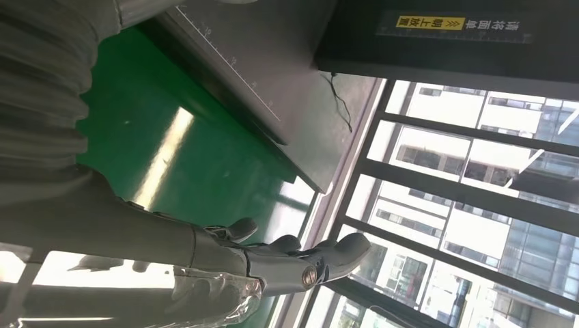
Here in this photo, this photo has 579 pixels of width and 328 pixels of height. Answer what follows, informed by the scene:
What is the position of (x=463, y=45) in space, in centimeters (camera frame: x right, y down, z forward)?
(24.7, -17.2, 41.0)

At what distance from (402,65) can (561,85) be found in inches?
7.42

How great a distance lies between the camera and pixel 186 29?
281mm

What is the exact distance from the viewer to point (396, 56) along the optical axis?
0.448 metres

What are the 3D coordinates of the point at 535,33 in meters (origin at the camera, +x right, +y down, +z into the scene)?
(0.317, -0.172, 0.373)

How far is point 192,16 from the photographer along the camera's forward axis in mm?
281

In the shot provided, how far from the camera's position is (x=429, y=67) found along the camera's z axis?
0.421m

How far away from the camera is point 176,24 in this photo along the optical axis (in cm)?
27.4

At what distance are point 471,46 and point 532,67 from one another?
0.259 feet

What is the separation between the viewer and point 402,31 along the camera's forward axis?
0.457m

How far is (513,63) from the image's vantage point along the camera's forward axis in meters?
0.374

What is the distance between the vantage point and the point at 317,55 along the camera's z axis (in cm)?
50.6

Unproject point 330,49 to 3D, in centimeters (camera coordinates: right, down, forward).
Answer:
(7.2, -20.1, 49.9)

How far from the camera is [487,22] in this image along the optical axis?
1.333ft
